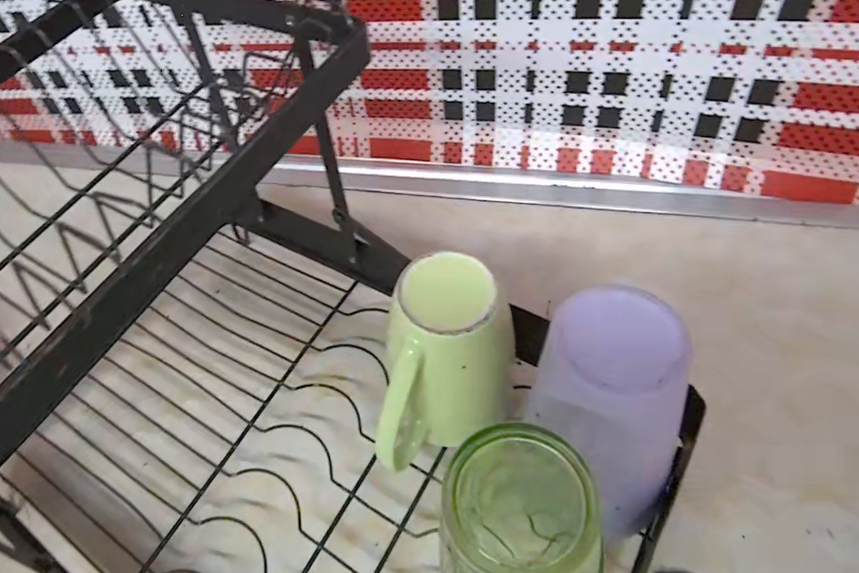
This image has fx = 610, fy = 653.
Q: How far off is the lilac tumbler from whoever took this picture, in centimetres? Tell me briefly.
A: The camera depth at the lilac tumbler is 27.3 cm.
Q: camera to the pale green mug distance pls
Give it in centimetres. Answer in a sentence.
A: From the look of it, the pale green mug is 34.0 cm from the camera.
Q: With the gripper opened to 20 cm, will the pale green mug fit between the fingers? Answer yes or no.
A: yes
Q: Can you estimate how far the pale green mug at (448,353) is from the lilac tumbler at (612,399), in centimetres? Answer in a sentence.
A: The estimated distance from the pale green mug to the lilac tumbler is 9.2 cm.
